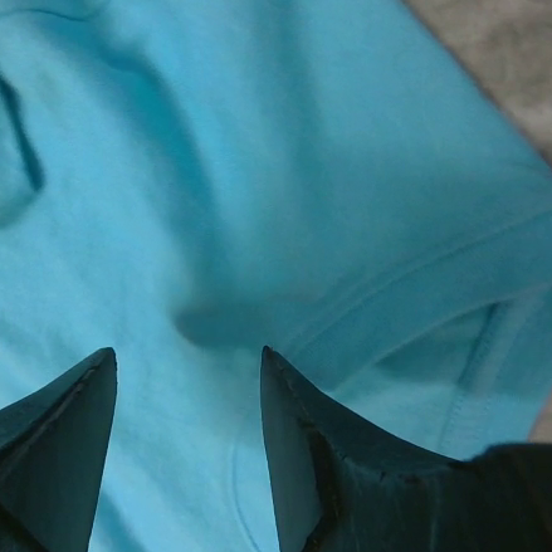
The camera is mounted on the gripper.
Query: What distance is the cloth located at (x=287, y=176) from the robot's fingertips?
(A) 6 cm
(B) 10 cm
(C) 16 cm
(D) 26 cm
Result: (A)
